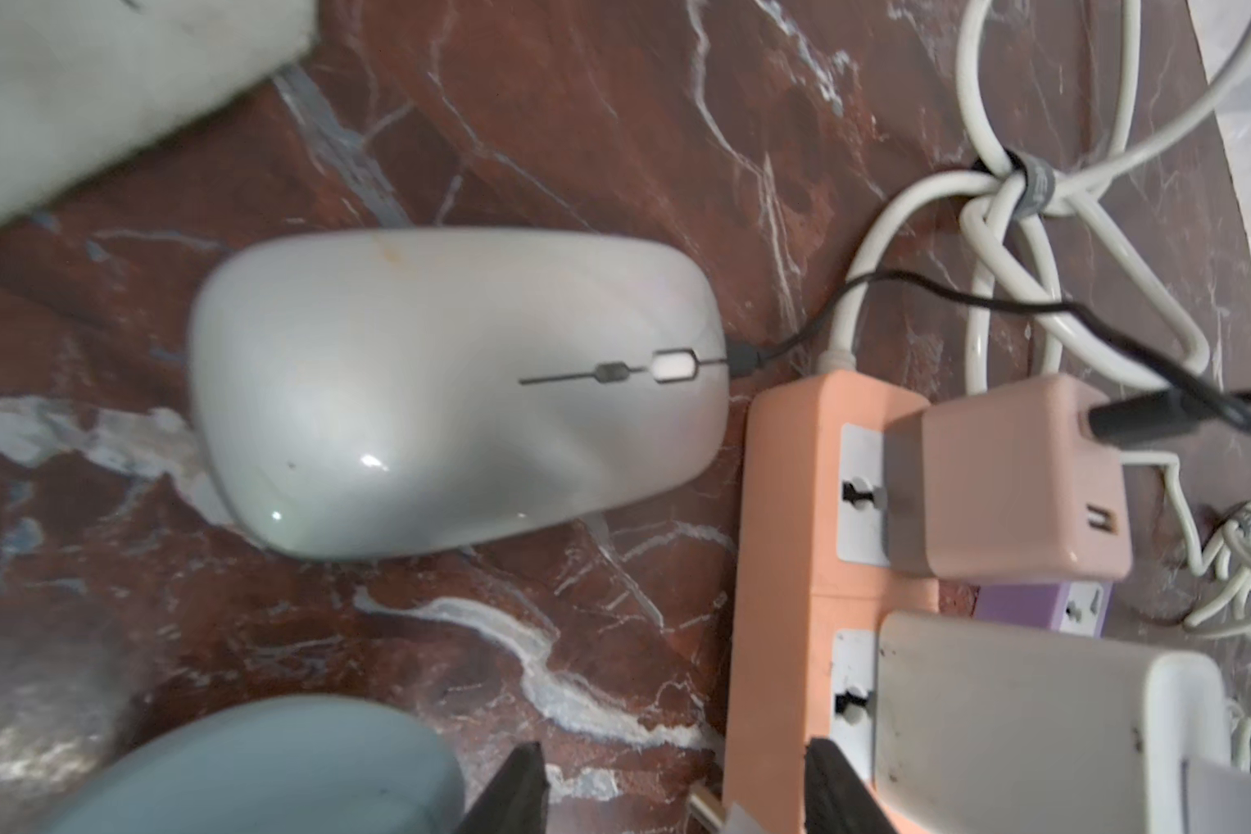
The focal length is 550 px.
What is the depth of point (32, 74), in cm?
8.3
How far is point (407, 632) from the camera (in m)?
0.121
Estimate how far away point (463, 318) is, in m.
0.101
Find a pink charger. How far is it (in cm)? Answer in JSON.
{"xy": [1008, 478], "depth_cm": 12.0}
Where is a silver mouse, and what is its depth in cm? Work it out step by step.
Location: (445, 401)
Edge pixels: (190, 406), (728, 370)
Size in the image = √((728 - 190)² + (406 - 370)²) = 539 px
Physical size ≈ 10.3 cm
Distance = focal length × physical size / size in the image = 550 × 10.3 / 539 = 10.5 cm
